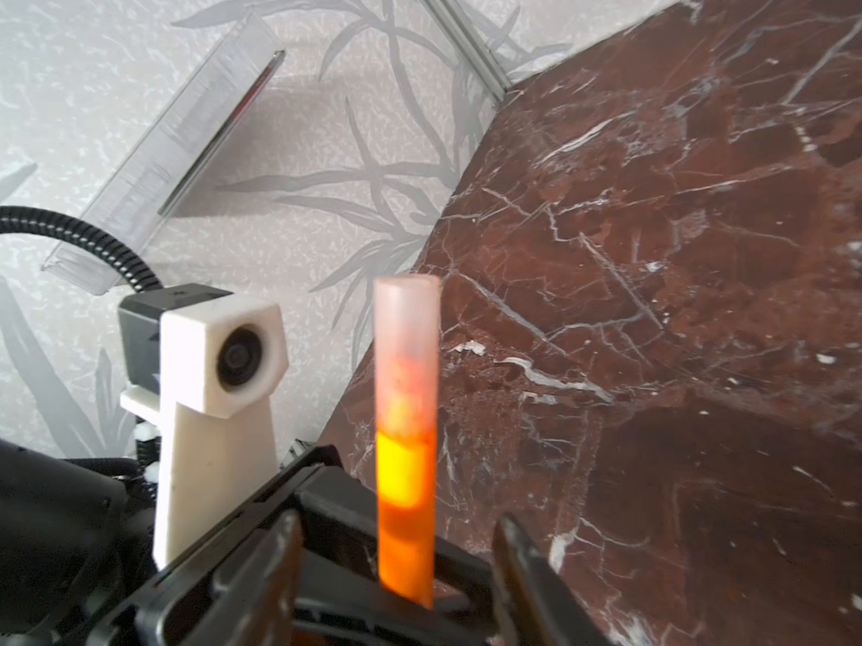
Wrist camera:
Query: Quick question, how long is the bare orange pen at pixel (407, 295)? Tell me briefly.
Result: Physically, the bare orange pen at pixel (407, 295) is about 83mm in length.
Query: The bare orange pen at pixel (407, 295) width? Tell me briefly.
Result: The span of the bare orange pen at pixel (407, 295) from edge to edge is 15mm.
